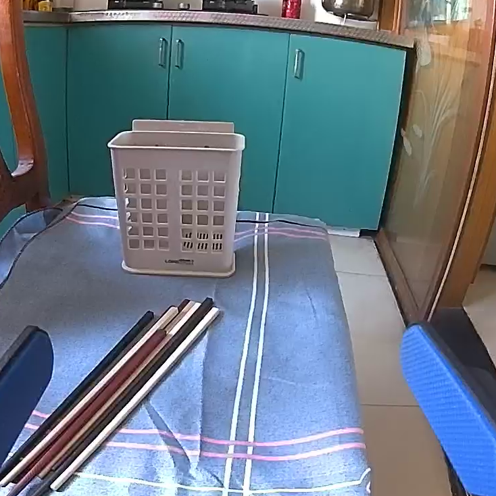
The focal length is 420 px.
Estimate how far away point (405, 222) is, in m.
1.280
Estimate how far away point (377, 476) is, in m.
0.656
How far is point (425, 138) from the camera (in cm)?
117.3
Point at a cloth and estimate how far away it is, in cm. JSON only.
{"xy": [244, 457], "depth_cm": 25.0}
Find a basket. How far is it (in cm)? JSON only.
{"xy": [176, 177], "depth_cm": 43.6}
